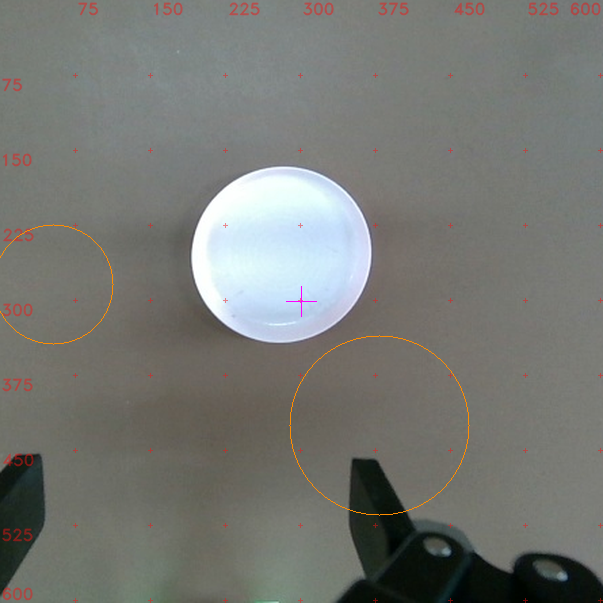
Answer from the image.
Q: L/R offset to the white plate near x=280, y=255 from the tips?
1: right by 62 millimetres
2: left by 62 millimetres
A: 1: right by 62 millimetres
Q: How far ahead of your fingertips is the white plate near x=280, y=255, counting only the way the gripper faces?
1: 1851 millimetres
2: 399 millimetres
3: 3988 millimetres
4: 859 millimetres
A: 2: 399 millimetres
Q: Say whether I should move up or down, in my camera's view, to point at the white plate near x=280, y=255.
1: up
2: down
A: 1: up
